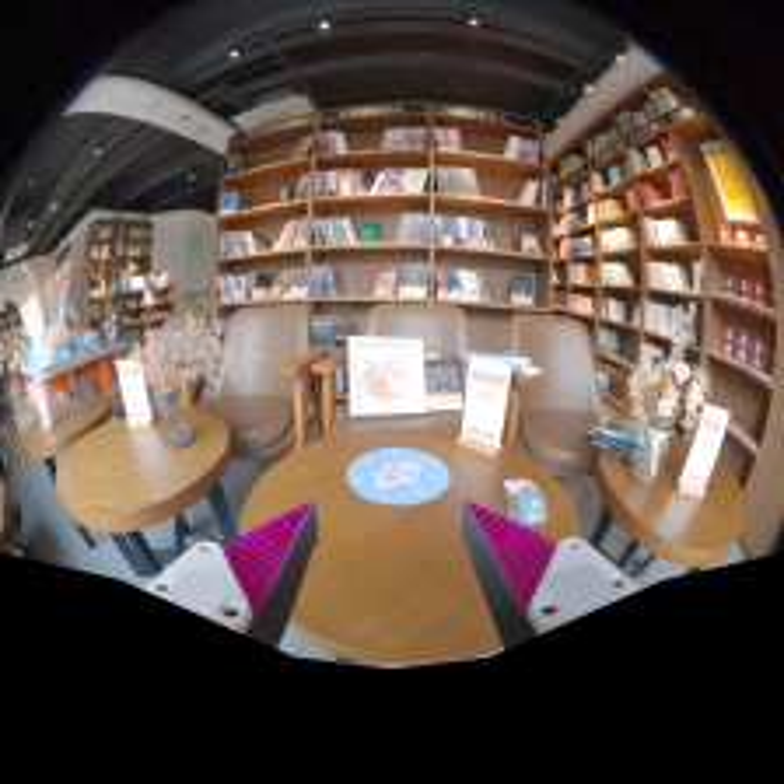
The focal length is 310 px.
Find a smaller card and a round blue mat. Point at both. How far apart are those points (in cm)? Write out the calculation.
Smaller card: pixel (488, 414), depth ≈ 66.7 cm
Round blue mat: pixel (400, 477), depth ≈ 57.9 cm
Offset across the image ≈ 23.0 cm
Depth offset = 66.7 − 57.9 = 8.8 cm
Distance = √(offset across the image² + depth offset²) = √(23.0² + 8.8²) = 24.6 cm
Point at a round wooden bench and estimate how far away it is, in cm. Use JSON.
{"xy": [393, 579], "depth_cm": 34.8}
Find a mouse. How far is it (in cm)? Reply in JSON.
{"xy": [523, 502], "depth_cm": 45.0}
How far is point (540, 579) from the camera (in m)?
0.078
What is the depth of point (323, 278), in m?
2.087
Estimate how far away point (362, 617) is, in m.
0.287
